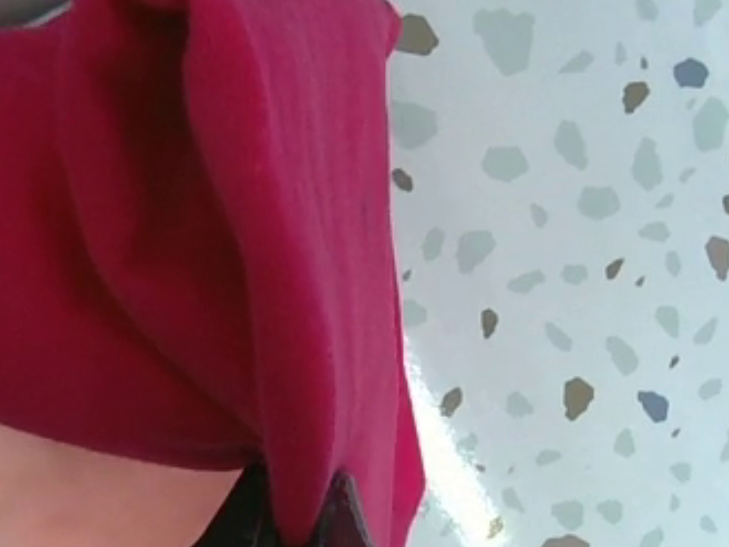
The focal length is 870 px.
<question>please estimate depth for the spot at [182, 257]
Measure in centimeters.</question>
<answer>14.3 cm</answer>
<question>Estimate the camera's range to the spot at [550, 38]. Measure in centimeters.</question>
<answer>35.3 cm</answer>
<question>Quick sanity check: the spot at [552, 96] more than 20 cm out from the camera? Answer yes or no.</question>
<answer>Yes</answer>
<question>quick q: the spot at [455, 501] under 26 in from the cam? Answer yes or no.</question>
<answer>Yes</answer>
